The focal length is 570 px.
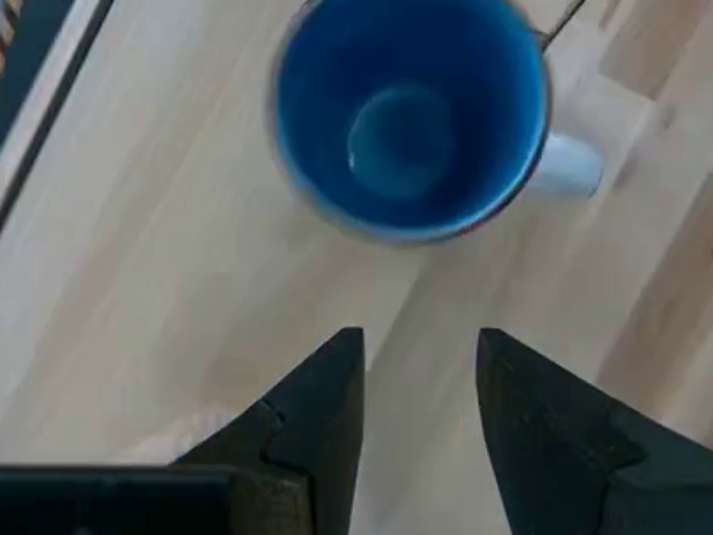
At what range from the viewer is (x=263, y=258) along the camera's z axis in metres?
0.28

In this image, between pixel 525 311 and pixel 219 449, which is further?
pixel 525 311

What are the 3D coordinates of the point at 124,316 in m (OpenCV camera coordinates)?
(-0.115, 0.024, 0.287)

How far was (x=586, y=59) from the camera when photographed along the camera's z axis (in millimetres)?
305

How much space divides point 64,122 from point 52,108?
0.03 m

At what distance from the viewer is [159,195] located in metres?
0.28

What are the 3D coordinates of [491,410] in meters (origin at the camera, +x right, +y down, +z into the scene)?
(0.023, 0.024, 0.097)

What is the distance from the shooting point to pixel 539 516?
0.257 feet

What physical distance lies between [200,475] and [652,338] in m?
0.33

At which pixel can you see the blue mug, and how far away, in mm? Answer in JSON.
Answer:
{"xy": [408, 101], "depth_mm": 269}

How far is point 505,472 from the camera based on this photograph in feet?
0.28

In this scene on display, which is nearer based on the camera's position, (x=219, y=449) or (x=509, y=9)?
(x=219, y=449)

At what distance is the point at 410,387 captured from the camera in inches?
12.76

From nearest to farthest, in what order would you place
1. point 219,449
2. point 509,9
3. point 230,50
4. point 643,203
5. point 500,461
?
point 219,449
point 500,461
point 509,9
point 230,50
point 643,203

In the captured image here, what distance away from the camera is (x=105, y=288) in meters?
0.29

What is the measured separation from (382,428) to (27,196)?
8.74 inches

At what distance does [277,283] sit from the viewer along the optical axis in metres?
0.28

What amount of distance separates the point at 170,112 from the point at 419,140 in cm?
12.1
